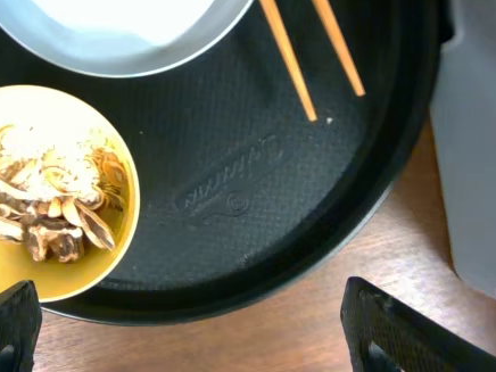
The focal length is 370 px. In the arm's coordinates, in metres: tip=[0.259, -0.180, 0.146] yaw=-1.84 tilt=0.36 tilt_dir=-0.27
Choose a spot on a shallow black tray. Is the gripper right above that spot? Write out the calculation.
Shallow black tray: at (265, 183)
Spot straight below the gripper: (193, 195)
Gap right in the image ≈ 0.049 m
Gap up in the image ≈ 0.008 m
Image right, in the arm's axes = (cos(yaw), sin(yaw)) = (cos(-1.84), sin(-1.84)) = (-0.266, -0.964)
Image up, in the arm's axes = (-sin(yaw), cos(yaw)) = (0.964, -0.266)
Move = gap right * image right + gap up * image up = 0.049 * (-0.266, -0.964) + 0.008 * (0.964, -0.266) = (-0.005, -0.049) m
Target = tip + move = (0.259, -0.180) + (-0.005, -0.049) = (0.254, -0.229) m
Length of the move = sqrt((-0.005)^2 + (-0.049)^2) = 0.049 m
Lined up (within 0.02 m)? 0.049 >= 0.02, so no
